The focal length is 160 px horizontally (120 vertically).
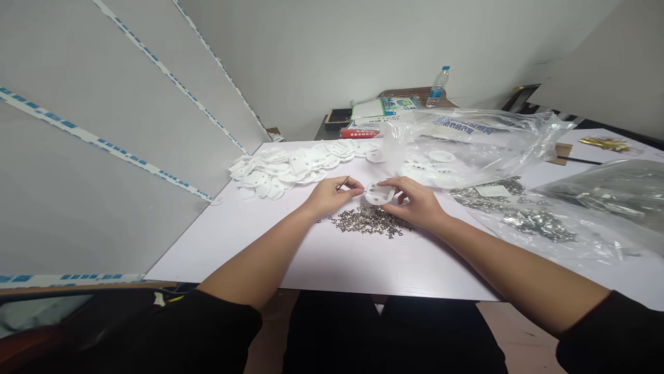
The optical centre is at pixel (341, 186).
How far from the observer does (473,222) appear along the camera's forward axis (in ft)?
1.07

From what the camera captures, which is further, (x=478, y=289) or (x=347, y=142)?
(x=347, y=142)

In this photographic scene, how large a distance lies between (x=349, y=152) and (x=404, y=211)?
298 mm

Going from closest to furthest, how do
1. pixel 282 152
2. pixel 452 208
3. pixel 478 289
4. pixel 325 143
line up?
1. pixel 478 289
2. pixel 452 208
3. pixel 282 152
4. pixel 325 143

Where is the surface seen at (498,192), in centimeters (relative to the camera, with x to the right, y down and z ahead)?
(36.2, 1.9, 37.5)

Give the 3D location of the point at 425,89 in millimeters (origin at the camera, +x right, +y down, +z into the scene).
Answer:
(557, -851, 1085)

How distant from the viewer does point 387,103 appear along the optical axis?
956mm

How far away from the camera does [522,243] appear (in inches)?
11.29

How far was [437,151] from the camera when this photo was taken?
488mm

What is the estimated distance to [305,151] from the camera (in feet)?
1.55

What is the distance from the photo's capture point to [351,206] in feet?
1.24

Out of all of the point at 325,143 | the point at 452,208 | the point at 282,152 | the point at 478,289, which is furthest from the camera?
the point at 325,143

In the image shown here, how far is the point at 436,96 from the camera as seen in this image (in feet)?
2.91

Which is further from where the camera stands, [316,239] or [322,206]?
[316,239]

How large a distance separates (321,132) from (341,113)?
0.32 m

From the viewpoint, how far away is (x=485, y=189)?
1.252 ft

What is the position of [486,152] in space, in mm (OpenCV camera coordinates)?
(372, -114, 419)

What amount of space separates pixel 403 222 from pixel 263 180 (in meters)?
0.36

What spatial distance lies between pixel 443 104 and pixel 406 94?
0.25m

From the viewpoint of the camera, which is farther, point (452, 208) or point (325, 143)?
point (325, 143)

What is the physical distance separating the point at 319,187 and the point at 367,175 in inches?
7.46

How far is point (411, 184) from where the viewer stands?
26.9 centimetres

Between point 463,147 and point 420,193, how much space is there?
338mm
